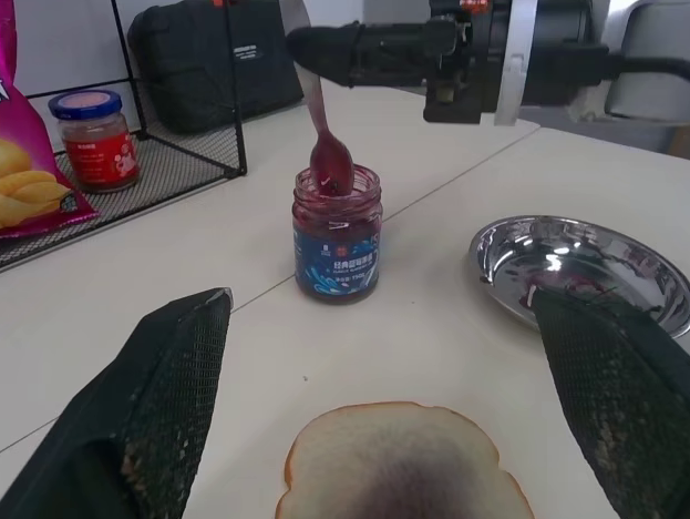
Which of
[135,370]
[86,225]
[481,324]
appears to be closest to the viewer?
[135,370]

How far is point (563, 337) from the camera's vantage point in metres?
0.088

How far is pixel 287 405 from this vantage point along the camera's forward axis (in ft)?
0.737

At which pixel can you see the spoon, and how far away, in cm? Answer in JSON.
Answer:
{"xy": [323, 132], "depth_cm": 24.7}

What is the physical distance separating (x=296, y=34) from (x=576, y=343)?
0.199 meters

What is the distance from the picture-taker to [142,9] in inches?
19.76

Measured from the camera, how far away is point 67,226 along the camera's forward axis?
0.358 meters

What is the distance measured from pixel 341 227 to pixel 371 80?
81 millimetres

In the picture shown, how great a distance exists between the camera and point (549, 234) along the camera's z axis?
33.1 cm

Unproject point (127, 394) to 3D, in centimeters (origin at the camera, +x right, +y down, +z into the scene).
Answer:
(-3.0, 1.9, 6.0)

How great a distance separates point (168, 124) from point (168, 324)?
0.520 m

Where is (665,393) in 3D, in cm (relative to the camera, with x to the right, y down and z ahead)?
(4.5, 1.9, 6.1)

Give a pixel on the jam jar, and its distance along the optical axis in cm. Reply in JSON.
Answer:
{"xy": [337, 234], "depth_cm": 25.5}

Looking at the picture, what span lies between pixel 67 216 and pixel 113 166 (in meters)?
0.069

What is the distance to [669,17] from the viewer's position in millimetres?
166

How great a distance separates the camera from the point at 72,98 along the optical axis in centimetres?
38.6

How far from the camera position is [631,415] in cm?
6.8

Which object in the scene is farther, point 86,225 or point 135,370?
point 86,225

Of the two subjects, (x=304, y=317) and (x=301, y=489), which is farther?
(x=304, y=317)
